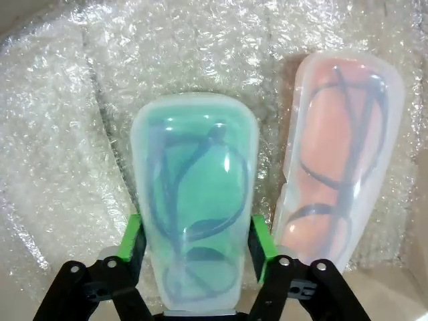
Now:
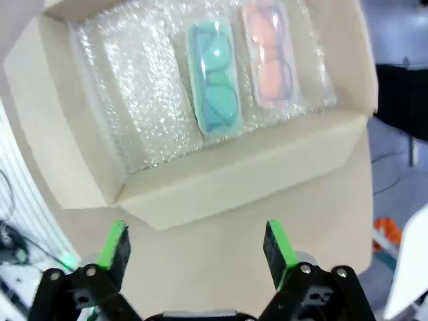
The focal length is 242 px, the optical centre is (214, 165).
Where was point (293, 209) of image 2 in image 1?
out of view
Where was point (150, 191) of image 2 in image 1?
out of view
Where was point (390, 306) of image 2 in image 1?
out of view
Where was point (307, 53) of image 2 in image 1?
[394, 185]
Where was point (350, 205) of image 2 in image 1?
out of view
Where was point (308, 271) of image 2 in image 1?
on the gripper
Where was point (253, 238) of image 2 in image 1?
out of view
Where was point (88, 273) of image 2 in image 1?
on the gripper
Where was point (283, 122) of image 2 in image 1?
hidden
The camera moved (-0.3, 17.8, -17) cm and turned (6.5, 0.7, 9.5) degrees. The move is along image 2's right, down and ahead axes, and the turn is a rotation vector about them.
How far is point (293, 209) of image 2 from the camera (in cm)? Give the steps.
Same point in image 1: out of view, so can't triangulate
Depth by eye ≈ 41.4 cm
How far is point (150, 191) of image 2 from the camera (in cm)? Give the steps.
Same point in image 1: out of view, so can't triangulate
Depth by eye ≈ 27.4 cm
